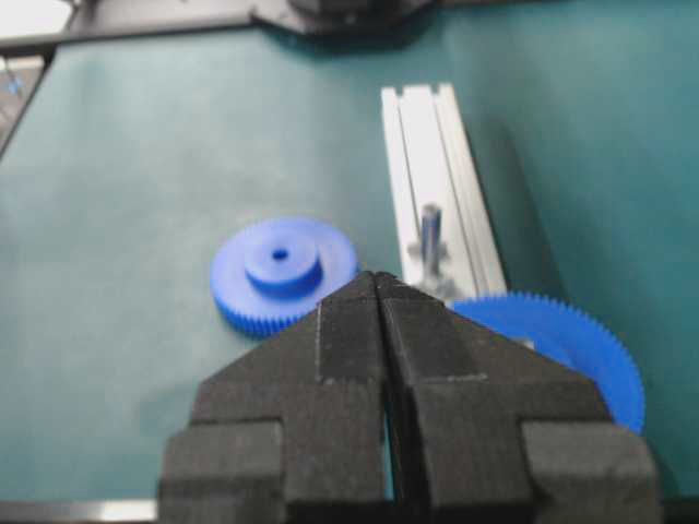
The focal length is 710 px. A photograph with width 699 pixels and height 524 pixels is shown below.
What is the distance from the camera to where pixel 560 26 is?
715 mm

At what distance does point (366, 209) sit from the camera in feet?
1.761

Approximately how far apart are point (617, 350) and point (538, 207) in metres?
0.187

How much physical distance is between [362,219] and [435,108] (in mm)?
134

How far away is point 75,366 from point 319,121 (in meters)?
0.301

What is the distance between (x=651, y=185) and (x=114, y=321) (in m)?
0.400

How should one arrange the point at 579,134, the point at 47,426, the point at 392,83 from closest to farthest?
1. the point at 47,426
2. the point at 579,134
3. the point at 392,83

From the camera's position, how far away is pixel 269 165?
58.6cm

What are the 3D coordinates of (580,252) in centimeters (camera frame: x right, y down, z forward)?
(16.1, -1.3, 48.5)

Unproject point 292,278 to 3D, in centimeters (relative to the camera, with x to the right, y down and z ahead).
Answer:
(-3.4, 0.4, 45.5)

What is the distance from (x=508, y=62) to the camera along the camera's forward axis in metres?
0.672

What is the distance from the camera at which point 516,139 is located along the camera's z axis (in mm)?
585

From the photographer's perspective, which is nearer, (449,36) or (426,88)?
(426,88)

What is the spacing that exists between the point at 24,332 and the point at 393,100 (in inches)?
13.60

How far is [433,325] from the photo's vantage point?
4.81 inches

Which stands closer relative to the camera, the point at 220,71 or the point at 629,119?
the point at 629,119

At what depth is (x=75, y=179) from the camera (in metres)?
0.595

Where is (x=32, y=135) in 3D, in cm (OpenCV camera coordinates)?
(-28.7, -12.5, 65.0)

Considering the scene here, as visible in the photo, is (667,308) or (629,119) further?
(629,119)

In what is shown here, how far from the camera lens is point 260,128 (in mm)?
627

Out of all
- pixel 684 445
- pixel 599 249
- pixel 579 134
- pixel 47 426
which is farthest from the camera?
pixel 579 134

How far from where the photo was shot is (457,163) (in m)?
0.540

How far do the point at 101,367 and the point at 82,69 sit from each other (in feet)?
1.345
